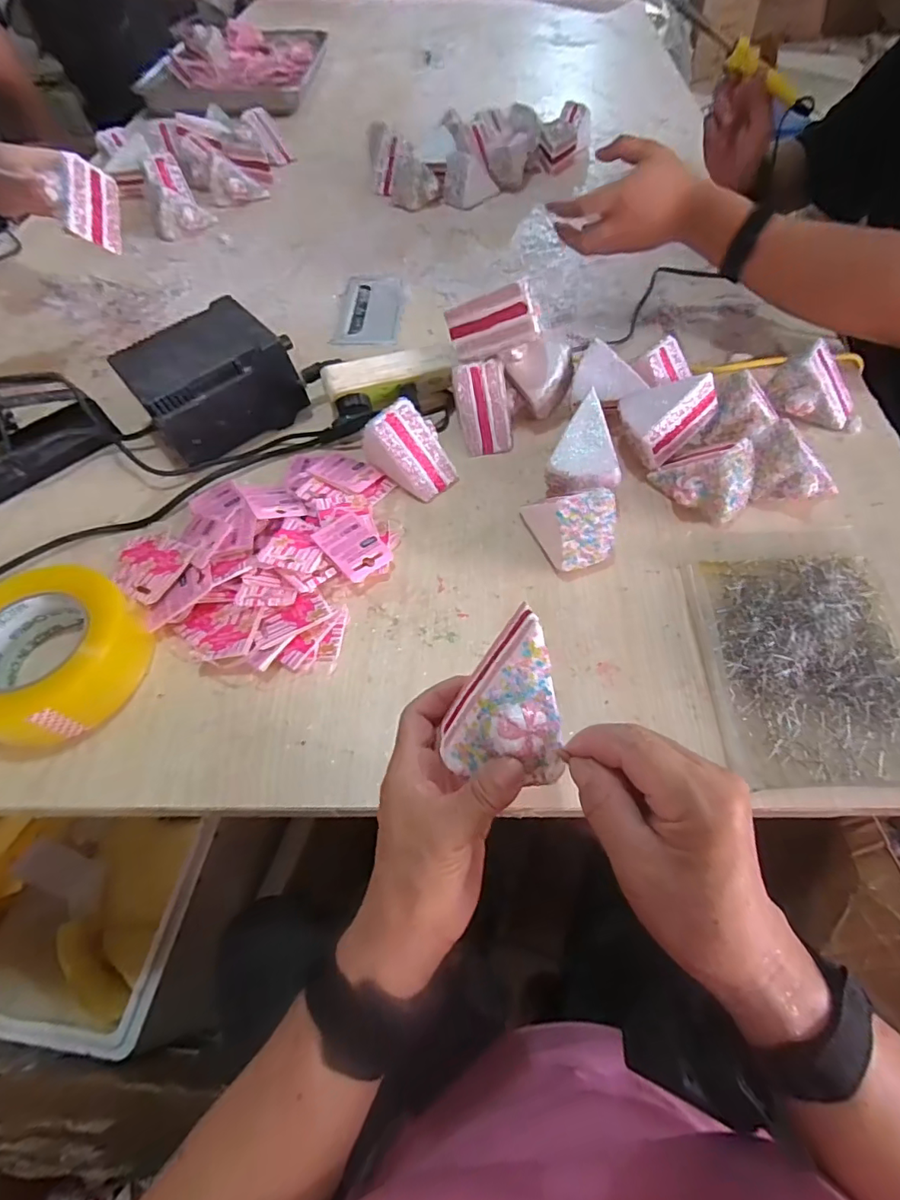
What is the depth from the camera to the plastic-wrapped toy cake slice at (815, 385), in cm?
55.0
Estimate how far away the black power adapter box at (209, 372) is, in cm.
53.8
